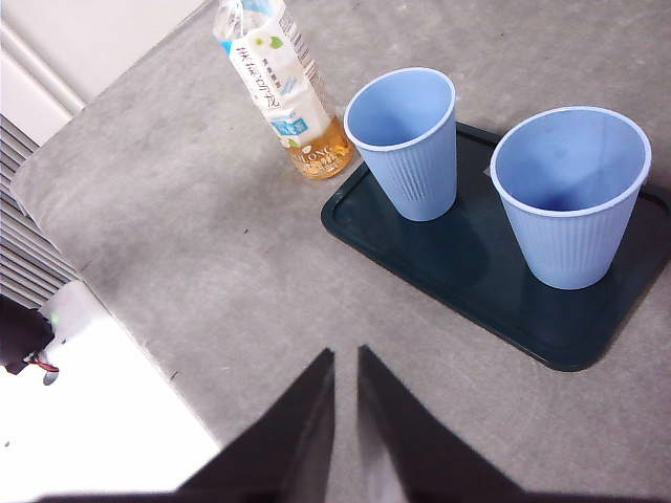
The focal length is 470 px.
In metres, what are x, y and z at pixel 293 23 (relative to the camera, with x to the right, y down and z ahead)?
(-0.041, -0.185, 0.387)

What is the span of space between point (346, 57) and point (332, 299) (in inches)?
13.69

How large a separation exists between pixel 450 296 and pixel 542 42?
1.002ft

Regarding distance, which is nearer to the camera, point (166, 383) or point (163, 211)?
point (166, 383)

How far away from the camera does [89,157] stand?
2.302ft

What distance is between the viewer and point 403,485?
2.71 inches

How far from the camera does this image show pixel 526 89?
1.527 feet

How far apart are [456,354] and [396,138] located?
18.6 cm

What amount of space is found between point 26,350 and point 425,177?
44.8cm

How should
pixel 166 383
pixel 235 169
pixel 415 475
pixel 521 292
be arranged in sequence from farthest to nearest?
pixel 235 169
pixel 166 383
pixel 521 292
pixel 415 475

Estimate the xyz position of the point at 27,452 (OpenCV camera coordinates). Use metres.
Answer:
(-0.294, 0.188, 0.438)

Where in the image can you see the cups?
[404,141]

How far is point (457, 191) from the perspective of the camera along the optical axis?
1.394 ft

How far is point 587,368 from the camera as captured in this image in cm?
31.4

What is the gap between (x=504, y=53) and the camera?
1.653ft

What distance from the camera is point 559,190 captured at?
1.113 ft

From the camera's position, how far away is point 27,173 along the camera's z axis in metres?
0.744

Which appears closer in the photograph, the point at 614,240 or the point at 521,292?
the point at 614,240
